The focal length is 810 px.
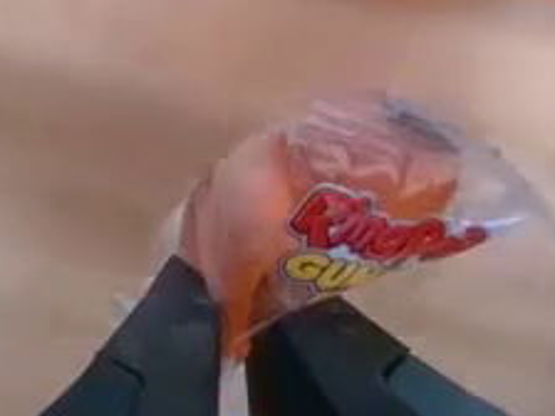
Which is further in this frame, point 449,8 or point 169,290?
point 449,8

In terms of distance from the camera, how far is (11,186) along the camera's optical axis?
271 mm

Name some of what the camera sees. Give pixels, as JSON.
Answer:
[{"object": "red-wrapped candy", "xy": [348, 209]}]

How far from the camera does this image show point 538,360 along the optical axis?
12.54 inches

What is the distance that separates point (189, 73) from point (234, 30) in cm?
2.3

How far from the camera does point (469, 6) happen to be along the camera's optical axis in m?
0.311

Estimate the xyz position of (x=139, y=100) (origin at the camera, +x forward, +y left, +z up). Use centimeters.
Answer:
(28.2, 4.9, 3.8)

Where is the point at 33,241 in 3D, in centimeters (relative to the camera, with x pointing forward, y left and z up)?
(27.3, 8.5, -1.2)

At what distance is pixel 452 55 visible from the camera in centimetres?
31.0

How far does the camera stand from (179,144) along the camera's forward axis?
0.285 metres

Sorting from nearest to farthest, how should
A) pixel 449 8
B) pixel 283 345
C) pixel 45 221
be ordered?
1. pixel 283 345
2. pixel 45 221
3. pixel 449 8

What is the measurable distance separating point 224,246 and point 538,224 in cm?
24.1

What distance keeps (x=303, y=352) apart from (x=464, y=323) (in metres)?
0.244

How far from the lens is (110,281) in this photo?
0.280 metres

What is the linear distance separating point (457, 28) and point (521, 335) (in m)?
0.117

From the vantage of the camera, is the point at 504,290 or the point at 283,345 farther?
the point at 504,290

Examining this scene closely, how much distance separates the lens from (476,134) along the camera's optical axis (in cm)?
31.1

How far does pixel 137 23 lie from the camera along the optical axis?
0.281 metres
